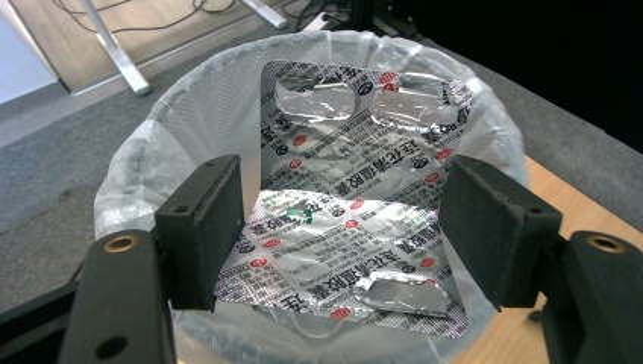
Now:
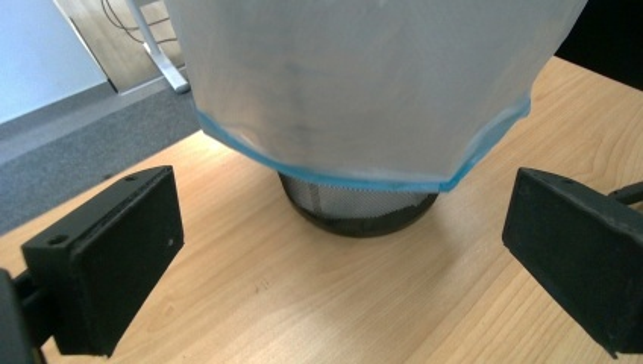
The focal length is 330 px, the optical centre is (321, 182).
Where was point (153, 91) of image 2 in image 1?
[111, 92]
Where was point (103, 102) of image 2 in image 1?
[55, 103]
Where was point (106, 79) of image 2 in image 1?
[57, 79]
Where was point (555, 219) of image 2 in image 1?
on the gripper
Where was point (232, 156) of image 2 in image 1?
hidden
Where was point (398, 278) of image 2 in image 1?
out of view
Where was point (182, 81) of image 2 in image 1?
[142, 82]
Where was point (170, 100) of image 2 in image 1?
[130, 104]
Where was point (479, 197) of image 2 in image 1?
hidden
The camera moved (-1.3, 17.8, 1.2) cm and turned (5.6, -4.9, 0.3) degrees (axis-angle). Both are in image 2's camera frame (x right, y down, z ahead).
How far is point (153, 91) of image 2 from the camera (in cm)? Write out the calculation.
Match in image 1: (111, 92)
Lens distortion: small
Corrected for the turn = (111, 92) rotated by (-5.6, 4.9, -0.3) degrees = (152, 130)
Parallax in y = 130 - 91 = 39 px
Pixels from centre = 130 - 182 = -52 px
Depth = (focal length * move down - pixels from centre * move ahead) / parallax = (330 * 17.8 - (-52) * 1.2) / 39 = (5874 - (-62.4)) / 39 = 5936.4 / 39 = 152.2 cm
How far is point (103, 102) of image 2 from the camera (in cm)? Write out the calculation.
Match in image 1: (55, 103)
Lens distortion: small
Corrected for the turn = (55, 103) rotated by (-5.6, 4.9, -0.3) degrees = (102, 141)
Parallax in y = 141 - 102 = 39 px
Pixels from centre = 141 - 182 = -41 px
Depth = (focal length * move down - pixels from centre * move ahead) / parallax = (330 * 17.8 - (-41) * 1.2) / 39 = (5874 - (-49.2)) / 39 = 5923.2 / 39 = 151.9 cm
